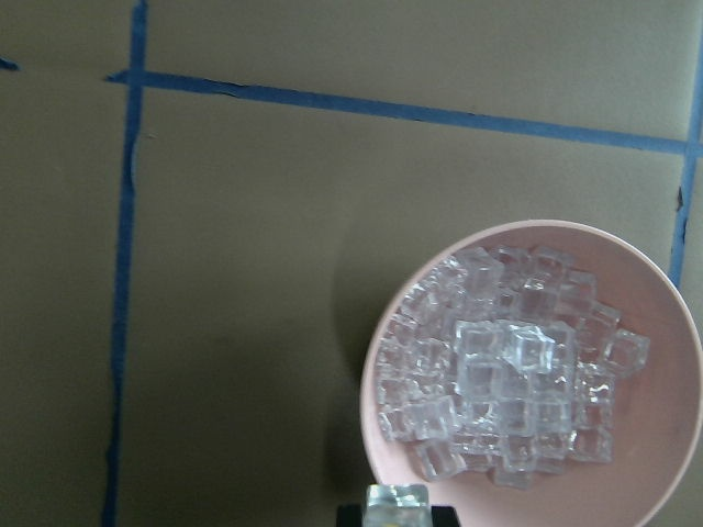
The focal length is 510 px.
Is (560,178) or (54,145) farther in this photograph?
(560,178)

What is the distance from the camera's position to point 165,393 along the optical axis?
0.36 meters

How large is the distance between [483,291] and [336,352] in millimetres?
117

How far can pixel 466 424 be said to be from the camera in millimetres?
326

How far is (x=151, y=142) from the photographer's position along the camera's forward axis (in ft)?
1.13

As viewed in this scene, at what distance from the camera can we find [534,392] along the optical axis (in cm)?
32.7

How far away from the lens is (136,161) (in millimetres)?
344

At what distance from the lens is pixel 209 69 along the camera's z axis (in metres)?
0.34

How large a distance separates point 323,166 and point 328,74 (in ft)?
0.21

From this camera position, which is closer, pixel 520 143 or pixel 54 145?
pixel 54 145

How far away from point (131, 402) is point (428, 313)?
0.22m

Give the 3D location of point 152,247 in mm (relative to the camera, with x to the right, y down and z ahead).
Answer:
(-139, -10, 351)

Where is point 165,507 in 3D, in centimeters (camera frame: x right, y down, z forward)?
(-13.6, 17.9, 36.8)

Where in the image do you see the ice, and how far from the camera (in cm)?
[500, 374], 32.1 cm

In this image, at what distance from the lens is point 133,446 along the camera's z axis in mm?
362

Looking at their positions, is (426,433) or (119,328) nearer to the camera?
(426,433)

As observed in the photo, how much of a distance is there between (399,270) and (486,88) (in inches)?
5.73

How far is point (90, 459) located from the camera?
1.179 feet
